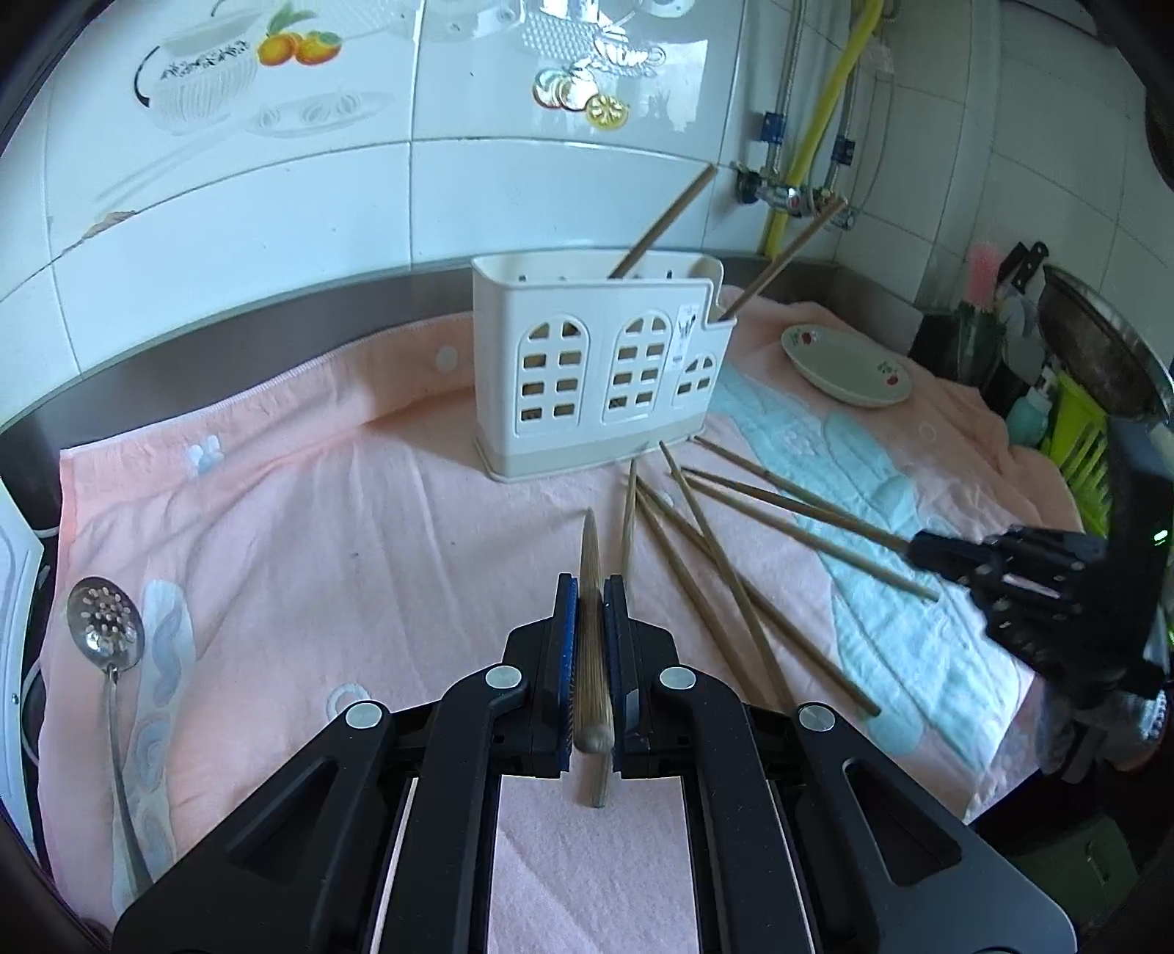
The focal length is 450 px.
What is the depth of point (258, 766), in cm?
13.7
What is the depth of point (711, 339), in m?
0.314
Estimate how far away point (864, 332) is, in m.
0.599
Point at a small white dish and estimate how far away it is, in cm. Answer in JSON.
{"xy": [842, 362], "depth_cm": 52.4}
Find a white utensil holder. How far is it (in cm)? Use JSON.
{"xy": [598, 366], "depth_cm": 27.7}
